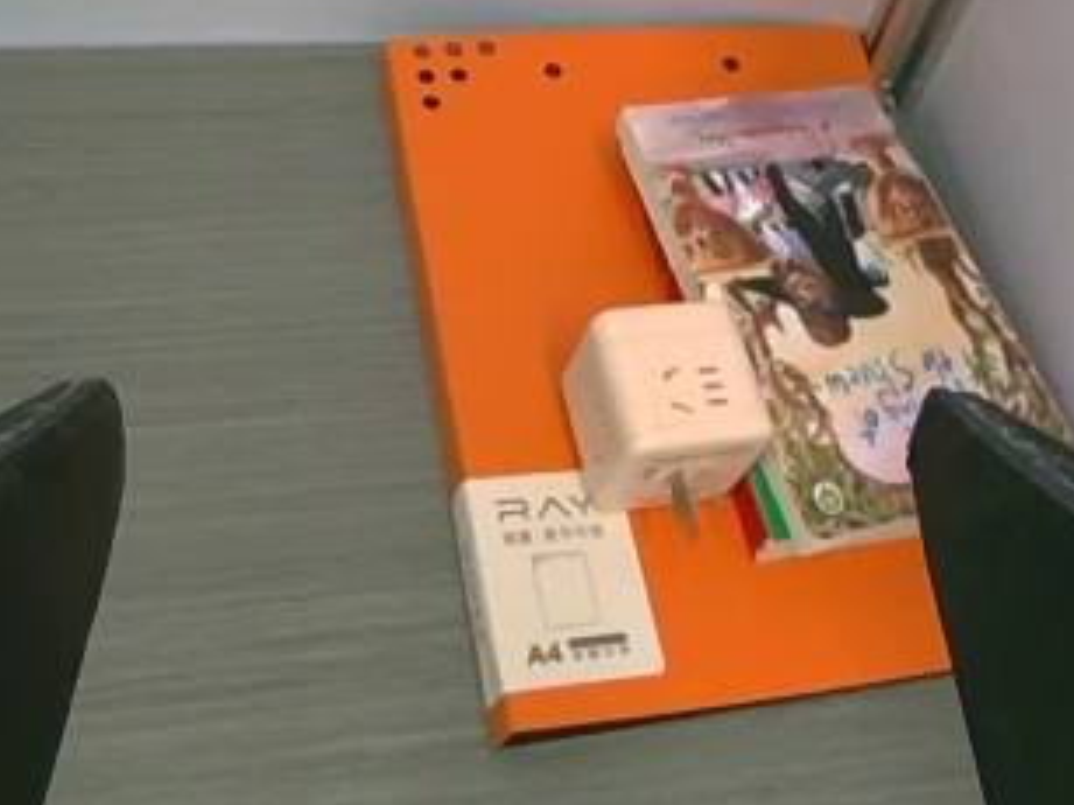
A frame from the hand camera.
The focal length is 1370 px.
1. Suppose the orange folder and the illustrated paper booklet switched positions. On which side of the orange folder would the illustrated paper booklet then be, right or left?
Left
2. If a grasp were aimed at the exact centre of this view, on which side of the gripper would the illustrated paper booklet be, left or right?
Right
